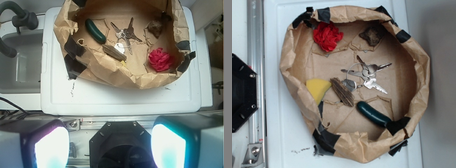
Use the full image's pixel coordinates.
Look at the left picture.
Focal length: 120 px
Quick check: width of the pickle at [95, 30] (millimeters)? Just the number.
23
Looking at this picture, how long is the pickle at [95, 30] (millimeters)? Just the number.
75
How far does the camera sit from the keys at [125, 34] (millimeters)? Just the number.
296
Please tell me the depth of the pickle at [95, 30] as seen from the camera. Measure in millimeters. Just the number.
278
